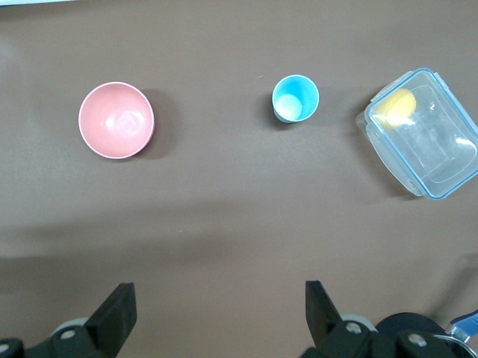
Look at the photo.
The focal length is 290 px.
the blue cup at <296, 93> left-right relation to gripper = right
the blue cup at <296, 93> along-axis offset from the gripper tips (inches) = 15
